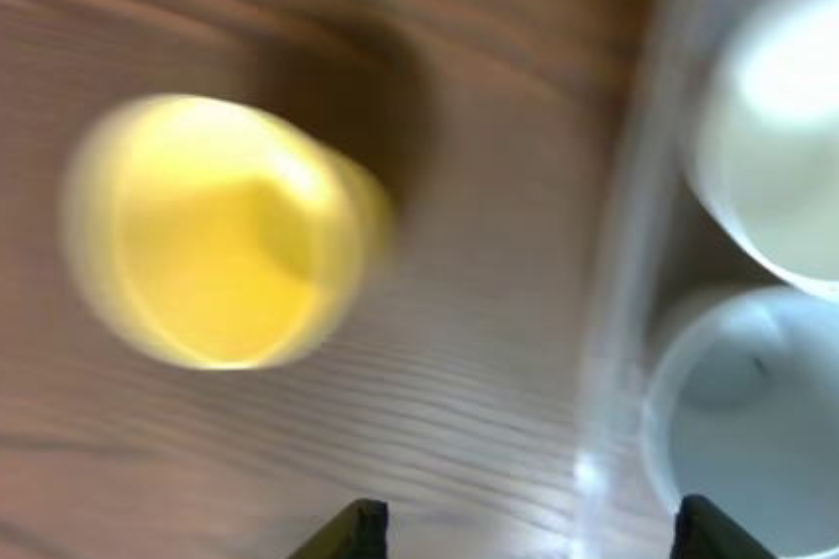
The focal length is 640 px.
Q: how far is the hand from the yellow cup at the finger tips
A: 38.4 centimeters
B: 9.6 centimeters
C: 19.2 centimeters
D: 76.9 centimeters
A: C
